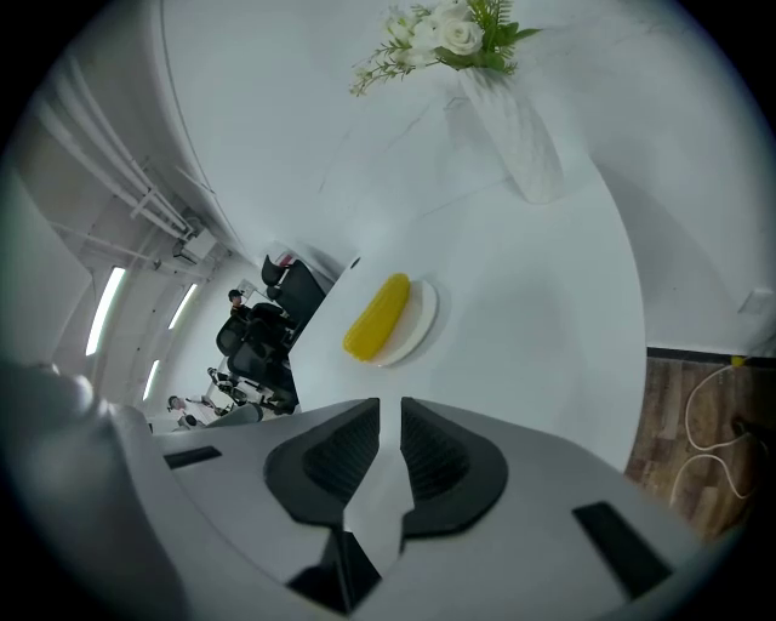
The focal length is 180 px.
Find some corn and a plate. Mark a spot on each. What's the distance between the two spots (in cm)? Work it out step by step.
Corn: pixel (377, 317), depth: about 27.7 cm
Plate: pixel (418, 319), depth: about 25.9 cm
Difference across the image: about 6.0 cm
Depth difference = 27.7 - 25.9 = 1.8 cm
Total distance = sqrt(difference across the image^2 + depth difference^2) = sqrt(6.0^2 + 1.8^2) = 6.3 cm
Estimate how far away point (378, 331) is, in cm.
27.4
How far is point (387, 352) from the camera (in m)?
0.262
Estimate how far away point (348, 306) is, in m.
0.529
